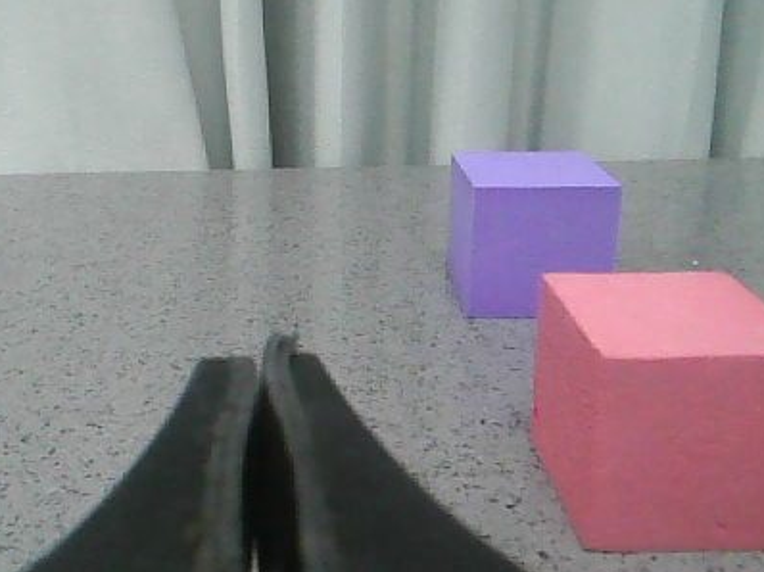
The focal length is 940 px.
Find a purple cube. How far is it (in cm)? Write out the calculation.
Pixel: (532, 214)
Endpoints: (452, 234), (617, 234)
Apparent size = 617 − 452 = 165 px
Actual size ≈ 7.0 cm
Distance from the camera = focal length × actual size / apparent size = 940 × 7.0 / 165 = 39.9 cm
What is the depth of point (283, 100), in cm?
67.8
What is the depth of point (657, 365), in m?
0.243
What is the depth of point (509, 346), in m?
0.383
